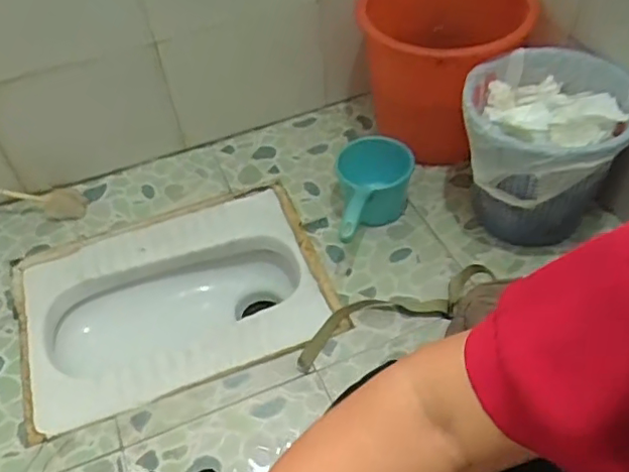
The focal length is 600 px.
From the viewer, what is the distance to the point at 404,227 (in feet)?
3.628

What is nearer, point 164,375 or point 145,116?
point 164,375

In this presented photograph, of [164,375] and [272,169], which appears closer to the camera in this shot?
[164,375]

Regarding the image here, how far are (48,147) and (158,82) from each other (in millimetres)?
315

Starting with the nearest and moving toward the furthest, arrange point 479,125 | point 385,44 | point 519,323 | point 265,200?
point 519,323
point 479,125
point 385,44
point 265,200

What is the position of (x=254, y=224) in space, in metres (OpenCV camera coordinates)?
(-0.113, -0.022, 1.139)

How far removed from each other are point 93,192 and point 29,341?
388mm

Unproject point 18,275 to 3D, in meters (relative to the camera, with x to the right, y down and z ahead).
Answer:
(-0.541, 0.073, 1.103)

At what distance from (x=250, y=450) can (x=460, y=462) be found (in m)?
0.584

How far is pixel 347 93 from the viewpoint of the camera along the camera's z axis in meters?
1.261

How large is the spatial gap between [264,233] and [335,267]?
0.516 ft

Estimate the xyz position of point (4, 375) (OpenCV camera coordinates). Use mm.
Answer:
(-488, 220, 950)

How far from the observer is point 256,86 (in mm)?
1245

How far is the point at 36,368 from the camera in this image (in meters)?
0.986

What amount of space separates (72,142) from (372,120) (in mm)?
654

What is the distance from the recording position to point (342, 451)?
317 millimetres

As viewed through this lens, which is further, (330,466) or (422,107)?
(422,107)

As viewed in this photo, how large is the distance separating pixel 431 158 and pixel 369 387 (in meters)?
1.004

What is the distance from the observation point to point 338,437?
1.062ft

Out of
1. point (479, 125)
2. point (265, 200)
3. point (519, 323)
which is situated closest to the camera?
point (519, 323)

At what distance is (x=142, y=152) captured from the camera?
1.313m

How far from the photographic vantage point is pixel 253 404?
88.8cm

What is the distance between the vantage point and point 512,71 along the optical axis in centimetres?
99.0
